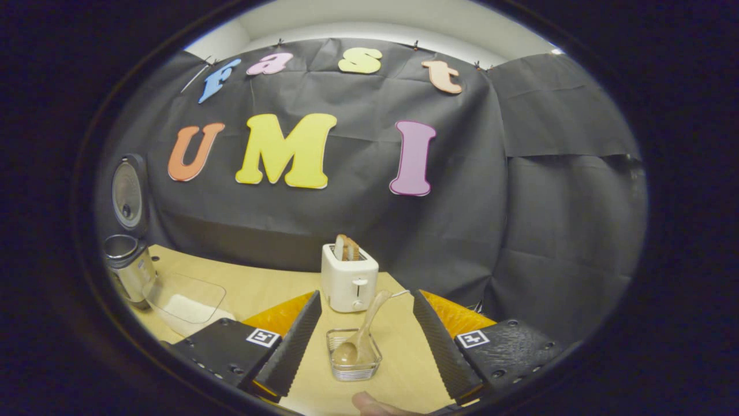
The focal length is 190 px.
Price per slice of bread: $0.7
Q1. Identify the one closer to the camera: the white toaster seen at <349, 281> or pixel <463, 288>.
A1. The white toaster seen at <349, 281>

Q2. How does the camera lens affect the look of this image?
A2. It gives a curved fisheye view with a dark, rounded border.

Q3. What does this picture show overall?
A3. A fisheye view from a gripper shows a light wooden table with a white toaster holding bread and a small wire basket with a wooden spoon, in front of a black cloth backdrop with colourful letters.

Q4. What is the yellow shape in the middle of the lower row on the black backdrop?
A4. The letter M

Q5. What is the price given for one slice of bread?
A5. $0.7

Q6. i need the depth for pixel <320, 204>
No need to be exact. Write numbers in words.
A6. Sixty-one centimetres

